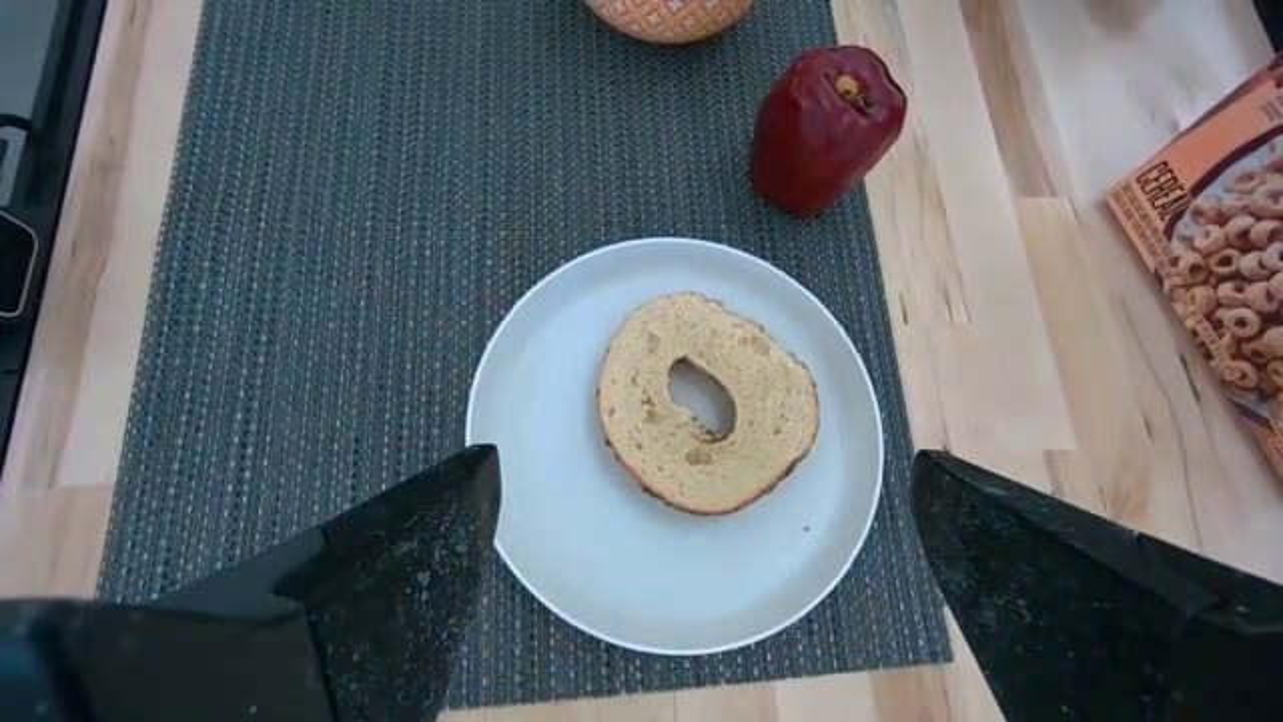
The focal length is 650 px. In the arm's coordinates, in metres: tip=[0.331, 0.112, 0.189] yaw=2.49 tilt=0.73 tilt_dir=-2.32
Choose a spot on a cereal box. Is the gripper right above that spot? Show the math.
Cereal box: pixel (1195, 203)
Spot straight below the gripper: (635, 562)
Gap right in the image ≈ 0.299 m
Gap up in the image ≈ 0.182 m
Image right, in the arm's axes = (cos(yaw), sin(yaw)) = (cos(2.49), sin(2.49)) = (-0.795, 0.606)
Image up, in the arm's axes = (-sin(yaw), cos(yaw)) = (-0.606, -0.795)
Move = gap right × image right + gap up × image up = 0.299 × (-0.795, 0.606) + 0.182 × (-0.606, -0.795) = (-0.348, 0.037) m
Target = tip + move = (0.331, 0.112) + (-0.348, 0.037) = (-0.017, 0.149) m
Distance to move = √((-0.348)² + 0.037²) = 0.350 m
Lined up (within 0.02 m)? 0.350 ≥ 0.02, so no
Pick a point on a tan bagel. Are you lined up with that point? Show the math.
Tan bagel: pixel (710, 474)
Spot straight below the gripper: (635, 562)
Gap right in the image ≈ 0.032 m
Gap up in the image ≈ 0.036 m
Image right, in the arm's axes = (cos(yaw), sin(yaw)) = (cos(2.49), sin(2.49)) = (-0.795, 0.606)
Image up, in the arm's axes = (-sin(yaw), cos(yaw)) = (-0.606, -0.795)
Move = gap right × image right + gap up × image up = 0.032 × (-0.795, 0.606) + 0.036 × (-0.606, -0.795) = (-0.047, -0.009) m
Target = tip + move = (0.331, 0.112) + (-0.047, -0.009) = (0.284, 0.103) m
Distance to move = √((-0.047)² + (-0.009)²) = 0.048 m
Lined up (within 0.02 m)? 0.048 ≥ 0.02, so no
